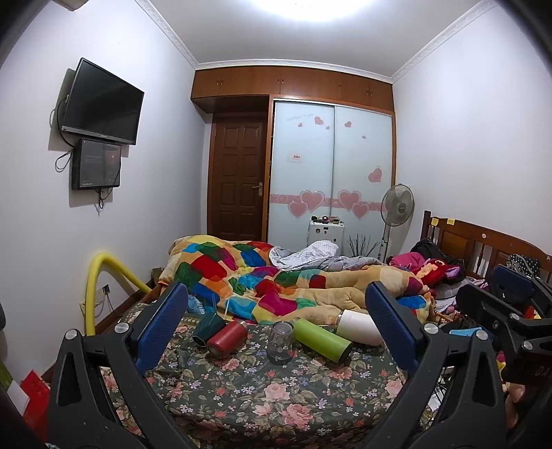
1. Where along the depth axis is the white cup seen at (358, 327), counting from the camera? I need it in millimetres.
approx. 480 mm
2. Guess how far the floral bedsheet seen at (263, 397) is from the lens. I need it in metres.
approx. 0.335 m
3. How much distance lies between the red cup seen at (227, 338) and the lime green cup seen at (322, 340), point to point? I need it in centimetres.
approx. 23.4 cm
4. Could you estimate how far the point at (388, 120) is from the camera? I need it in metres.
approx. 2.196 m
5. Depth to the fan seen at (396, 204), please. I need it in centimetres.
approx. 183.4 cm
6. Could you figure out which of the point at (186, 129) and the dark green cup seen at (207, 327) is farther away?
the point at (186, 129)
